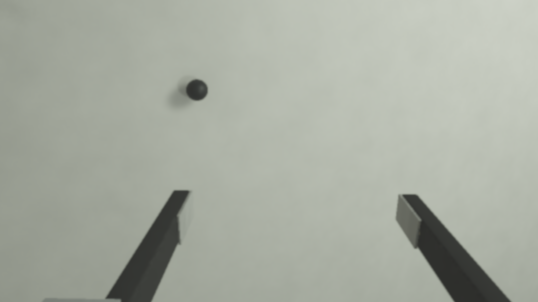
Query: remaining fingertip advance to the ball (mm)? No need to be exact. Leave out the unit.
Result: 269
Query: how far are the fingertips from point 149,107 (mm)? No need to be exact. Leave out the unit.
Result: 321
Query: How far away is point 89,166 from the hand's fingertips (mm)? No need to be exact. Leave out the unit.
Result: 352
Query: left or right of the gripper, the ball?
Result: left
